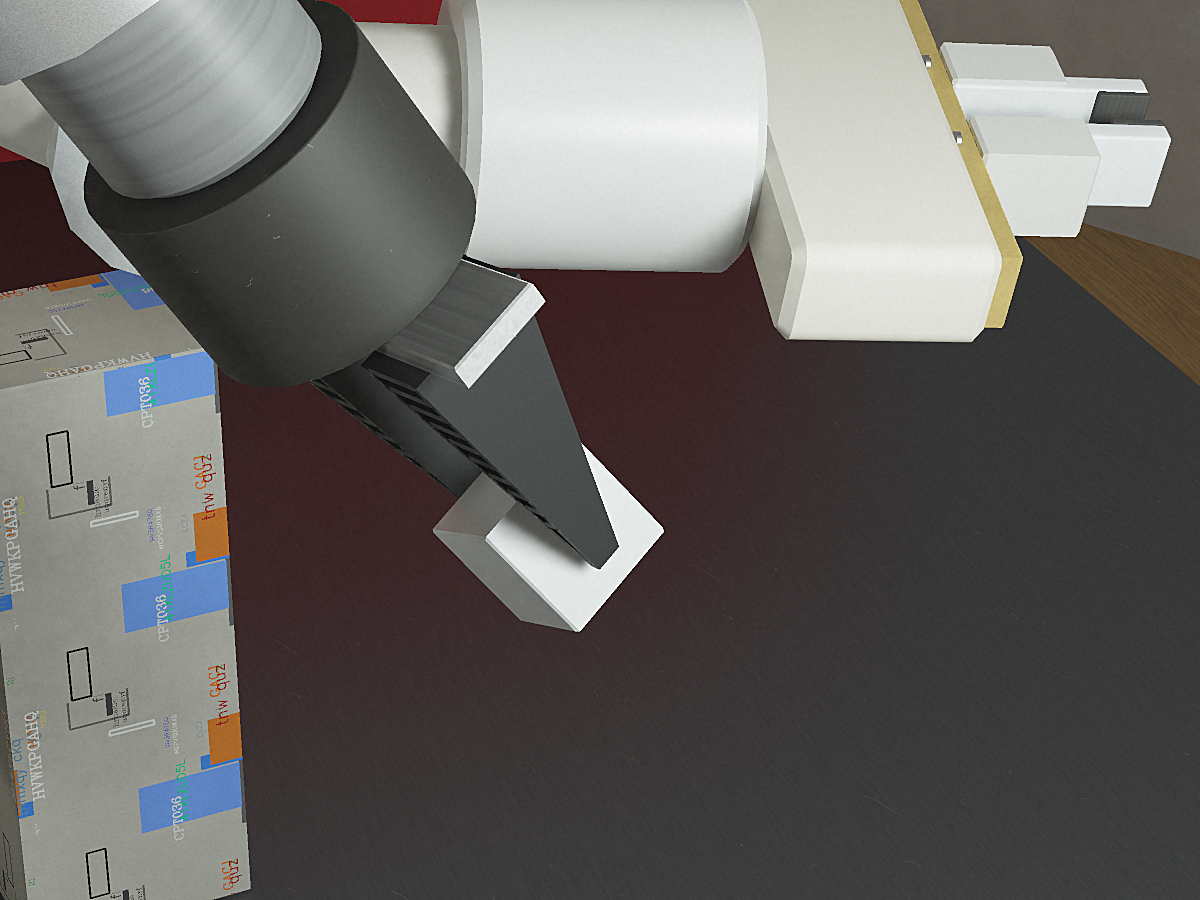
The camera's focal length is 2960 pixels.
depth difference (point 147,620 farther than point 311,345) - 12 inches
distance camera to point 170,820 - 37 inches
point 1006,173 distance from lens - 29 inches
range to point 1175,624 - 44 inches
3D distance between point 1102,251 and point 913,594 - 87 inches
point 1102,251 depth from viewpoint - 129 inches
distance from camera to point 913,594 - 44 inches
